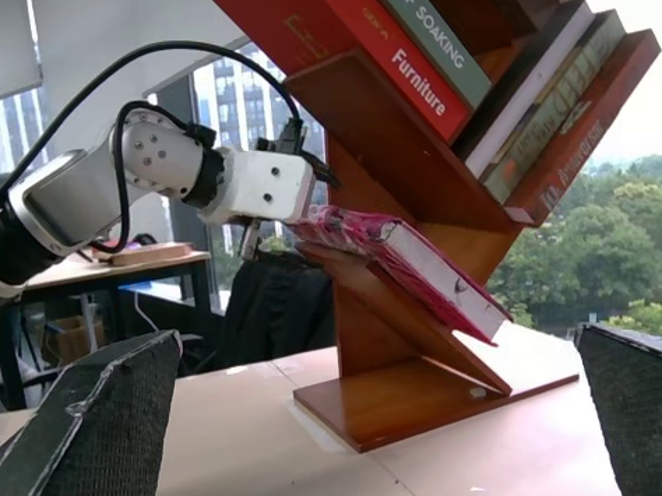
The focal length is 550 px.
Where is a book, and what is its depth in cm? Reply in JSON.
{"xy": [401, 250], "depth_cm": 38.5}
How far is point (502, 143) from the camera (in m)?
0.407
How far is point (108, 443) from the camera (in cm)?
7.1
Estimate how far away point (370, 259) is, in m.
0.430
